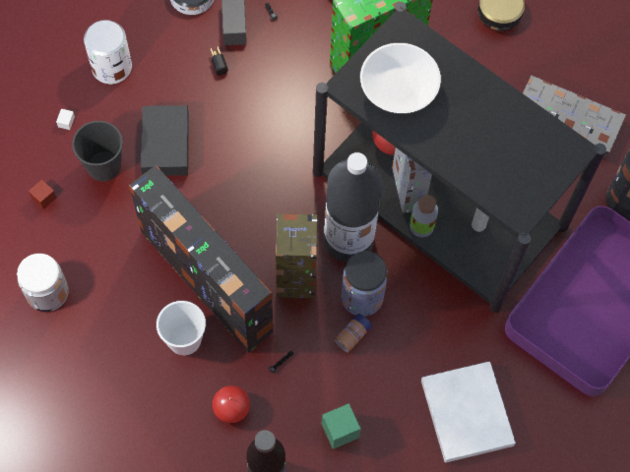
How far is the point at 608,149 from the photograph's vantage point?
93.65 inches

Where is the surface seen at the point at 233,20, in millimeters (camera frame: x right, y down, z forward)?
(-150, -400, 2449)

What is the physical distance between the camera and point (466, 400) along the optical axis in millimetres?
2196

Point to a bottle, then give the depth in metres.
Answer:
(351, 206), 2.095 metres

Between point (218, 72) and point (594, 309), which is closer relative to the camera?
point (594, 309)

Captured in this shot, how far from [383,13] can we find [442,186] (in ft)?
1.07

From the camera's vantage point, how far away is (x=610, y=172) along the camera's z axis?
2388 millimetres

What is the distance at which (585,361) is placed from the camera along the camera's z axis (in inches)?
88.38

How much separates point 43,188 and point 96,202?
3.76 inches

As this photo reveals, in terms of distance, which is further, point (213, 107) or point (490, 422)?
point (213, 107)

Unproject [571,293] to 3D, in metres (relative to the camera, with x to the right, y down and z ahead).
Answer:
(0.444, 0.100, 2.292)

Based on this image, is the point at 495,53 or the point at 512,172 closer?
the point at 512,172

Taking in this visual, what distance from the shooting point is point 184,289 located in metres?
2.29

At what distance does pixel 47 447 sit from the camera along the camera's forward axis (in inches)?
85.55

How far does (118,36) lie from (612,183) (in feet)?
2.98

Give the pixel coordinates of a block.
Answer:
(233,22)

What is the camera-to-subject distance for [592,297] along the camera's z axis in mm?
2290

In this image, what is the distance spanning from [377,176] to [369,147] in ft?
0.95

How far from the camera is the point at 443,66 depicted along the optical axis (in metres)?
2.11
